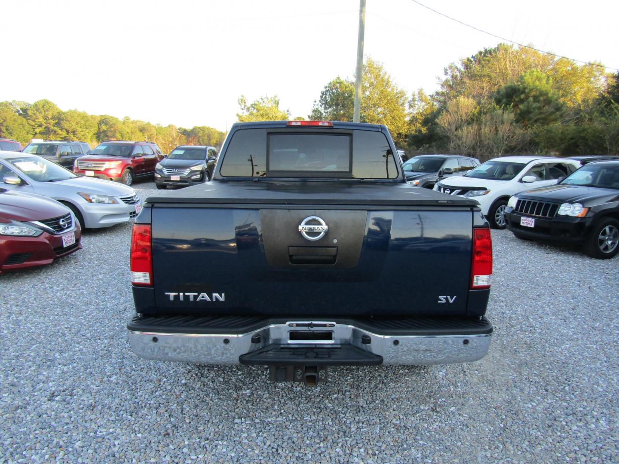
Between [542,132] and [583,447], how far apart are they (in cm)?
2388

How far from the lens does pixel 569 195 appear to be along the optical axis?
7.26 metres

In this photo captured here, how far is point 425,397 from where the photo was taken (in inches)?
112

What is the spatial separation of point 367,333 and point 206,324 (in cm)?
95

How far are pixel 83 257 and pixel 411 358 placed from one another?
593cm

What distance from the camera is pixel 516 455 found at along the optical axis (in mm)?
2291

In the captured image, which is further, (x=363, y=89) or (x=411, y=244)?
(x=363, y=89)

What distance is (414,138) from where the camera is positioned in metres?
34.2

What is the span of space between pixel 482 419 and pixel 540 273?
4.28m

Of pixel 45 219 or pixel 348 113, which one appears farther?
pixel 348 113

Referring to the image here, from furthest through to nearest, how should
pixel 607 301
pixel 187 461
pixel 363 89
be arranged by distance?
pixel 363 89 → pixel 607 301 → pixel 187 461

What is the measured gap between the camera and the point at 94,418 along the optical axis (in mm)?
2516

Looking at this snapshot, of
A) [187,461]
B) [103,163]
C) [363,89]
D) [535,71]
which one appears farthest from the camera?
[363,89]

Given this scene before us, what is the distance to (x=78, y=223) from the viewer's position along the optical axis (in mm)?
6191

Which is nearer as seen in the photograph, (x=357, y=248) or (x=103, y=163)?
(x=357, y=248)

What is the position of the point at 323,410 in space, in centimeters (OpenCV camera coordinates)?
(10, 125, 267)

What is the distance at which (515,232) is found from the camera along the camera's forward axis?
7988 millimetres

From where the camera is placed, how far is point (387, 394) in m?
2.87

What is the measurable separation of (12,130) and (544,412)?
86382 mm

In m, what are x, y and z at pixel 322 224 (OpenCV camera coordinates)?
(0.08, -0.04, 2.19)

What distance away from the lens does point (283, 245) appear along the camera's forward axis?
2207mm

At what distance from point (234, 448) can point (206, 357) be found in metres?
0.59

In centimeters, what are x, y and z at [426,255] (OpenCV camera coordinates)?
(69, 14, 224)
